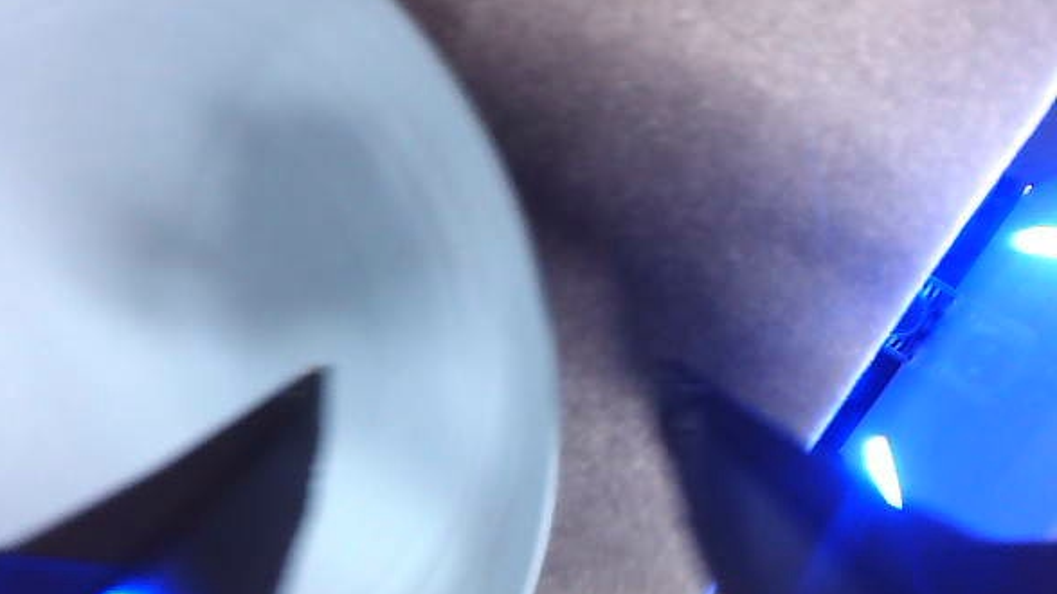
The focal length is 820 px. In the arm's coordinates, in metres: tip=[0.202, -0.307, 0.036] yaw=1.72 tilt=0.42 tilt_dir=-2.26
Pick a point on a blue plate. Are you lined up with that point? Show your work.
Blue plate: pixel (175, 243)
Going straight down, the gripper lands at: (524, 365)
Gap right in the picture ≈ -0.074 m
Gap up in the picture ≈ 0.022 m
Picture right, in the arm's axes = (cos(yaw), sin(yaw)) = (cos(1.72), sin(1.72)) = (-0.149, 0.989)
Picture up, in the arm's axes = (-sin(yaw), cos(yaw)) = (-0.989, -0.149)
Move = gap right × picture right + gap up × picture up = -0.074 × (-0.149, 0.989) + 0.022 × (-0.989, -0.149) = (-0.011, -0.076) m
New position = tip + move = (0.202, -0.307) + (-0.011, -0.076) = (0.191, -0.383) m
Length of the move = √((-0.011)² + (-0.076)²) = 0.077 m
Lined up (within 0.02 m)? 0.077 ≥ 0.02, so no
